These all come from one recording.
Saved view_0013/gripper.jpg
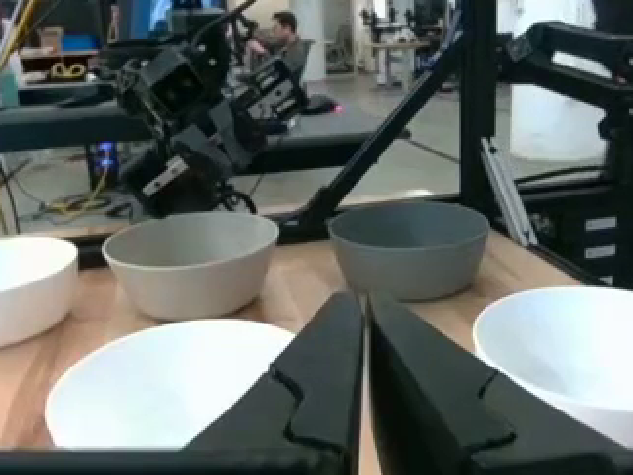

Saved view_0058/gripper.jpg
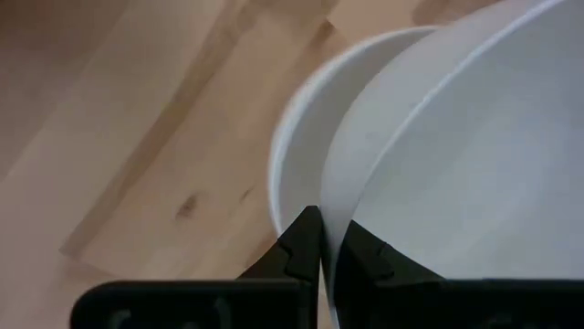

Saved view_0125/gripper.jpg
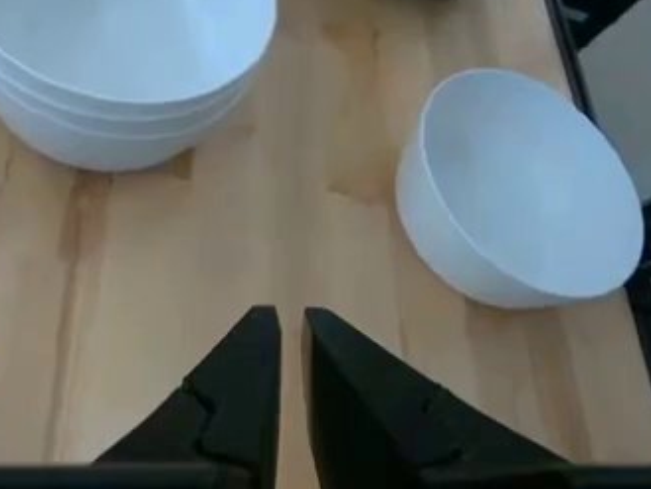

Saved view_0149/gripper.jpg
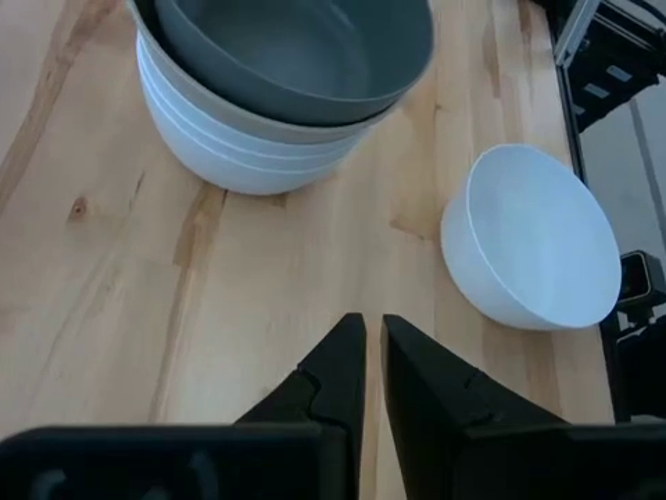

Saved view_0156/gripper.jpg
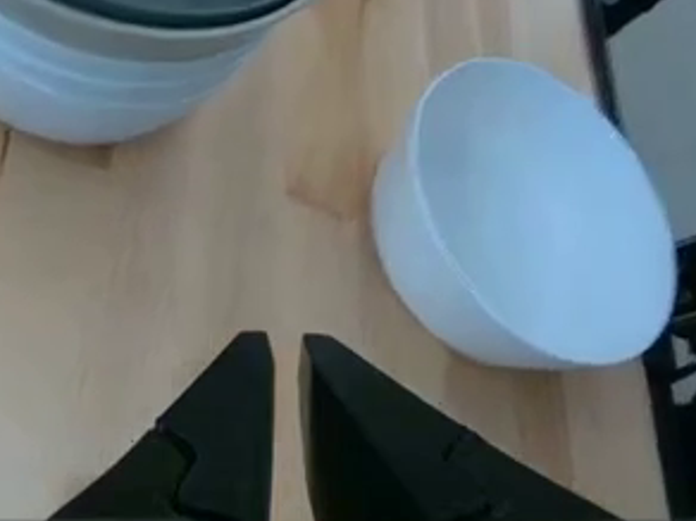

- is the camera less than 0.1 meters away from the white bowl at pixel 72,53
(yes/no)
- no
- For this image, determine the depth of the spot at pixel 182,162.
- 0.346 meters
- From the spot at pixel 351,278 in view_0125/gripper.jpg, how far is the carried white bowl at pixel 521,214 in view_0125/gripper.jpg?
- 0.149 meters
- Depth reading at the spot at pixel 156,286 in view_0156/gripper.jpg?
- 0.318 meters
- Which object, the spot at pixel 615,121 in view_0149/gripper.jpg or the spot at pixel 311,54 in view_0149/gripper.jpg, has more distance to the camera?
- the spot at pixel 615,121 in view_0149/gripper.jpg
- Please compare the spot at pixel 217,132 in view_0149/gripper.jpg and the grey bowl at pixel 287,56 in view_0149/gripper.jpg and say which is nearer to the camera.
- the spot at pixel 217,132 in view_0149/gripper.jpg
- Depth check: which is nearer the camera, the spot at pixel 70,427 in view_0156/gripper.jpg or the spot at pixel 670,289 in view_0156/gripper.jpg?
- the spot at pixel 70,427 in view_0156/gripper.jpg
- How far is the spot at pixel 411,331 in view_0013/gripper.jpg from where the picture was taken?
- 0.088 meters
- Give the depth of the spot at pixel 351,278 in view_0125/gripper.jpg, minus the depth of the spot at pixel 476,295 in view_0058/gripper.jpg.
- 0.351 meters
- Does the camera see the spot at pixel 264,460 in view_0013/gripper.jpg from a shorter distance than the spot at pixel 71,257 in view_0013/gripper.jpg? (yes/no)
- yes
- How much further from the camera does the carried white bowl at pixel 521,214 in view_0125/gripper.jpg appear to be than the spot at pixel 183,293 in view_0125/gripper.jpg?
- 0.133 meters
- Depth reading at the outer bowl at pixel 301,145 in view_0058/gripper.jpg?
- 0.204 meters
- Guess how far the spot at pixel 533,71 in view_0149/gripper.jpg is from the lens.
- 0.550 meters
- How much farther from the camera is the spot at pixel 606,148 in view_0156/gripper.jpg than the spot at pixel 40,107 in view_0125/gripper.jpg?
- 0.151 meters
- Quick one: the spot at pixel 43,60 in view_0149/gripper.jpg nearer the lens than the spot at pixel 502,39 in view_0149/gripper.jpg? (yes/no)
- yes
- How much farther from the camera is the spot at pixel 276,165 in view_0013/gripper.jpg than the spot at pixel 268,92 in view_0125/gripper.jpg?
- 0.349 meters
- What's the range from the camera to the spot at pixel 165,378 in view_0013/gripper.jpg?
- 0.396 meters
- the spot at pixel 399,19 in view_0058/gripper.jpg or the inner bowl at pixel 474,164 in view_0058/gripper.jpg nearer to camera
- the inner bowl at pixel 474,164 in view_0058/gripper.jpg
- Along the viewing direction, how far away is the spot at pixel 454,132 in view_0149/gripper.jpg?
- 0.444 meters
